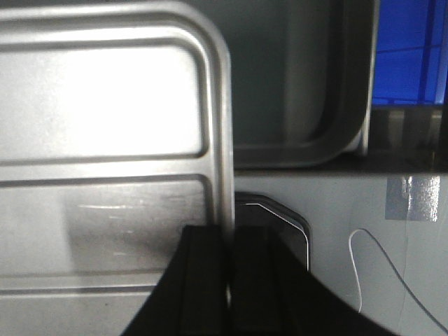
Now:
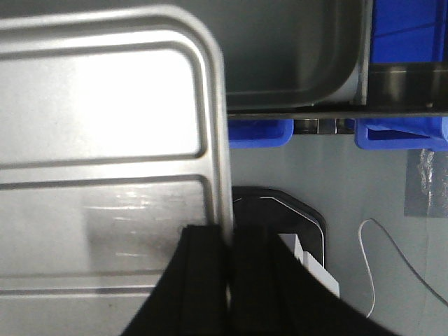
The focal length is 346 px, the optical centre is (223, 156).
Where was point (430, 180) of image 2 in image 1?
[410, 185]
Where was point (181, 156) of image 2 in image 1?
moved
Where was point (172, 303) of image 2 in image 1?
on the gripper
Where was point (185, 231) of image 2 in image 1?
on the gripper
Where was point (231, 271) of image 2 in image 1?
on the gripper
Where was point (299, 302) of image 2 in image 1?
on the gripper
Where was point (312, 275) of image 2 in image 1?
on the gripper
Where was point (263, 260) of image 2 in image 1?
on the gripper
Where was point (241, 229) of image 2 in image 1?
on the gripper
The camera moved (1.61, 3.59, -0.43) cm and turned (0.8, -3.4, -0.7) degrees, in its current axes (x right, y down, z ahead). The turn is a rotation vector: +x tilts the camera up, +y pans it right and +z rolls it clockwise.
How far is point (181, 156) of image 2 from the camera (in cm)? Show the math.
Match in image 1: it moved, so can't triangulate
Depth by eye: about 12.6 cm
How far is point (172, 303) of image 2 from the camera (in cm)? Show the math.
Match in image 1: it moves with the camera, so can't triangulate
Depth by eye: about 8.0 cm
